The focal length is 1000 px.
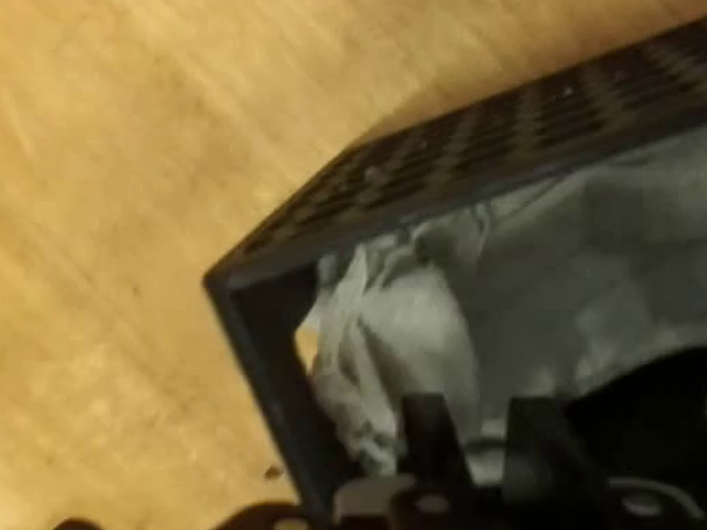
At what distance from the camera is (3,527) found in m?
0.363

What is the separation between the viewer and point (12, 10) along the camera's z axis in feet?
1.001

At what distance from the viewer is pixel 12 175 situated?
0.321 metres

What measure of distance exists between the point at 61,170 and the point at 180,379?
7.9cm

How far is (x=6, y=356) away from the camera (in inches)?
13.43

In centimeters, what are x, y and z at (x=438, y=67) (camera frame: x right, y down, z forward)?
(2.4, -5.6, 28.9)

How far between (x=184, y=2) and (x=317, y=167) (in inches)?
2.44

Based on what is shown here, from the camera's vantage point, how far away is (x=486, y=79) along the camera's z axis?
288 millimetres

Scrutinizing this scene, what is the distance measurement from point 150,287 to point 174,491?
0.248ft

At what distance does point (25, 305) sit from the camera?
1.095ft

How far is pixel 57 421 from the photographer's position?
34.5cm

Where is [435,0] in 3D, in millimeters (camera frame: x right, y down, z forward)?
(22, -73, 284)

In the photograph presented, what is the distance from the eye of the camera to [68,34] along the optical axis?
30.4cm

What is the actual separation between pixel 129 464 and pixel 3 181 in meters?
0.107

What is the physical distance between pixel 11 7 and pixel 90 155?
50 millimetres

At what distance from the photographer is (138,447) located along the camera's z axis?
0.343 metres

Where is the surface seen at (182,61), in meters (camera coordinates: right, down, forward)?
(-0.051, -0.061, 0.301)
